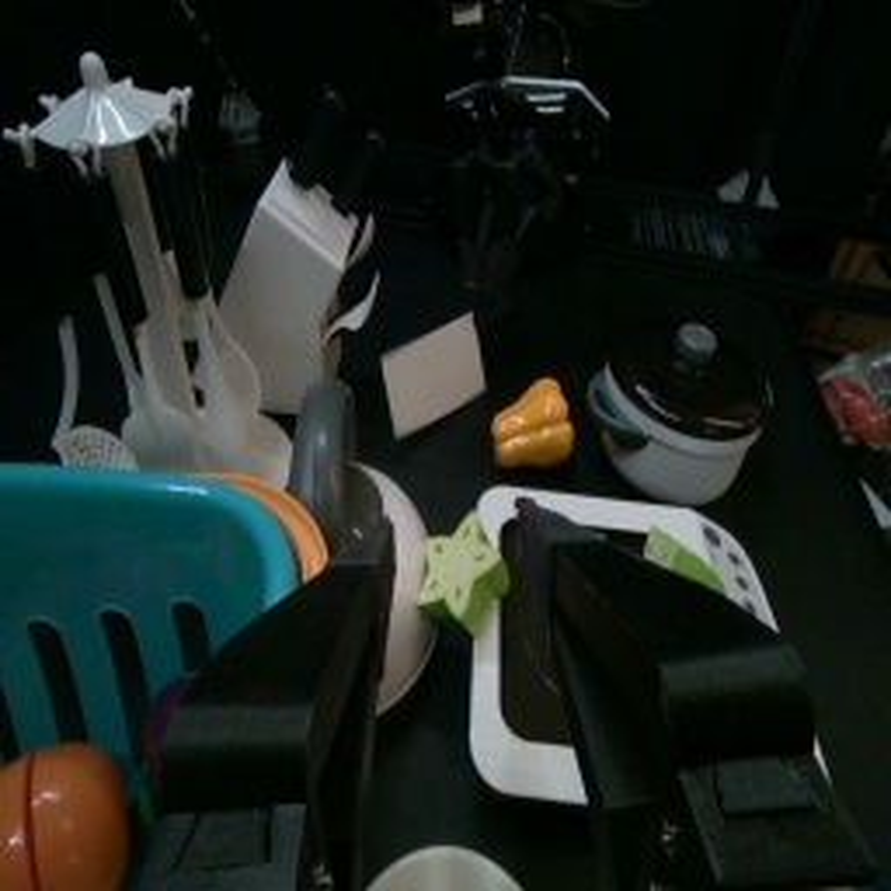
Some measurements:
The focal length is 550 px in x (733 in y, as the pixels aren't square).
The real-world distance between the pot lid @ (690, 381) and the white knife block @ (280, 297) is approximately 0.340 m.
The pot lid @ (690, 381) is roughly 0.080 m across.
